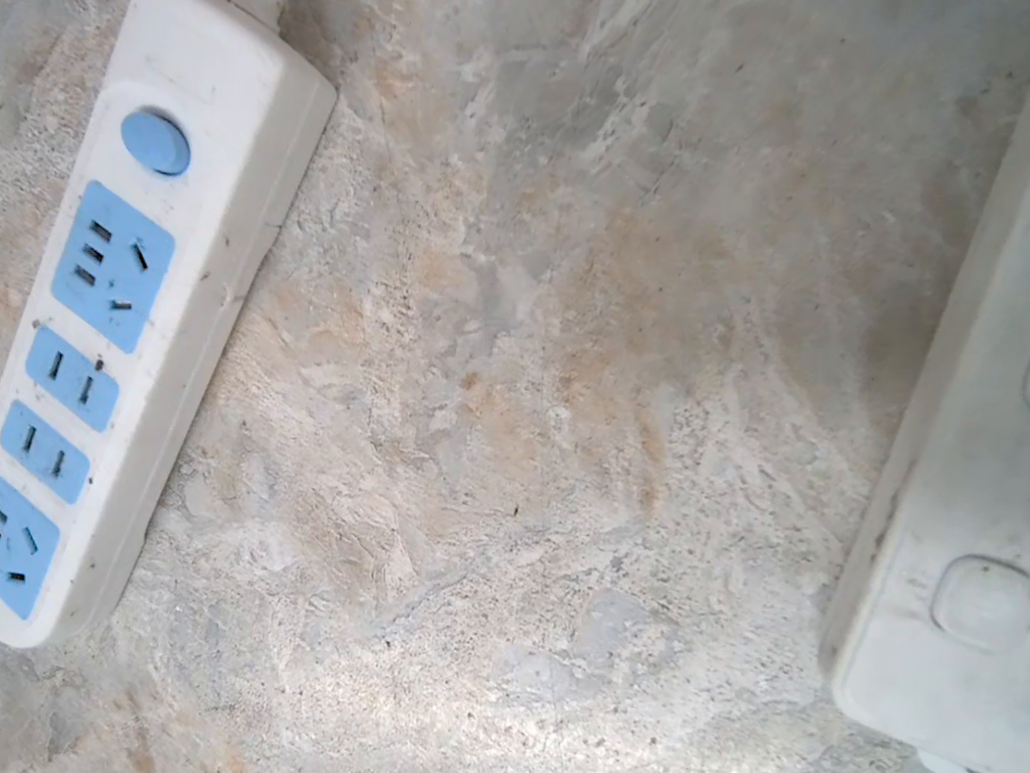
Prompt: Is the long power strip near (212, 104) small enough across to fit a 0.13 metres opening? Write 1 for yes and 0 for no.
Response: 1

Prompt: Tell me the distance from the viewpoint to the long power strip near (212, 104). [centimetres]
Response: I'd say 19.9 centimetres.

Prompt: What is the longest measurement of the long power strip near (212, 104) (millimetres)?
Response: close to 189 millimetres

